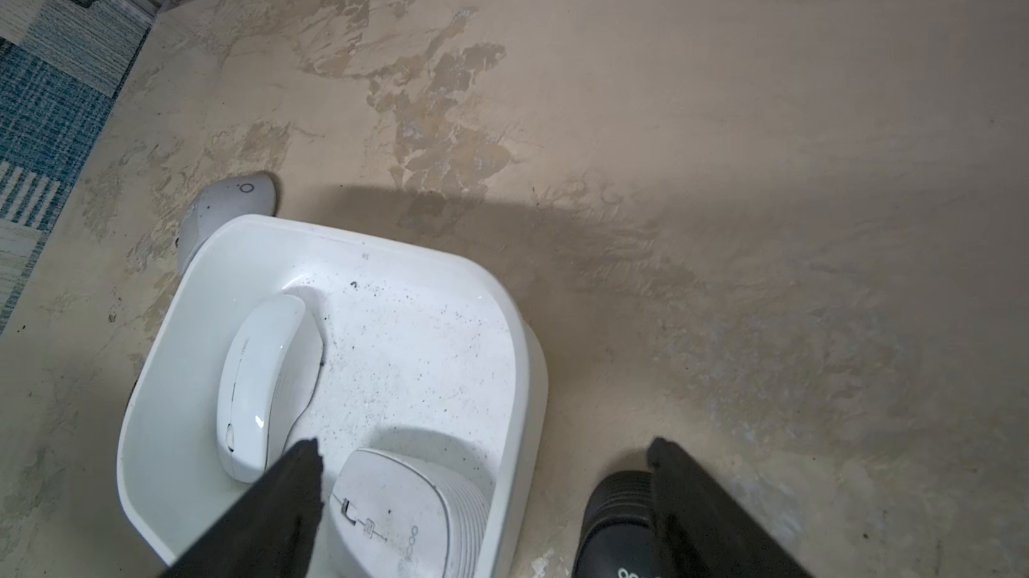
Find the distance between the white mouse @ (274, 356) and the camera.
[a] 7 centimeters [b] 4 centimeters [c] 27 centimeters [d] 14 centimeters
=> [c]
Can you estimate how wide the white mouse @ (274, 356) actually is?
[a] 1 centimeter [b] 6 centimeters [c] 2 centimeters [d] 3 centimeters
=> [b]
